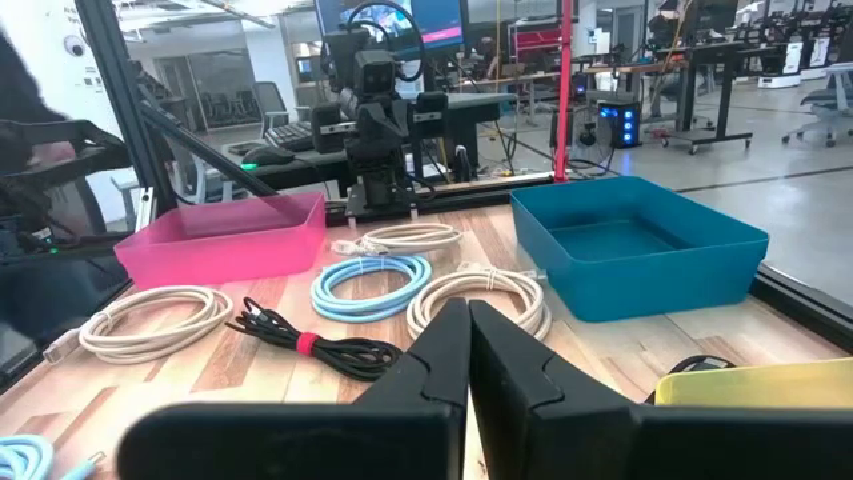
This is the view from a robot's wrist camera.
Q: In the robot's wrist image, does the tool tip move up or down to aim at the yellow tray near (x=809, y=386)?
[A] up
[B] down
A: B
Q: Tell me how much farther the gripper must advance to line up with the yellow tray.
[A] 10 centimetres
[B] 7 centimetres
[C] 15 centimetres
[D] 5 centimetres
A: A
Q: Side of the yellow tray with respect to the end effector: left or right?
[A] right
[B] left
A: A
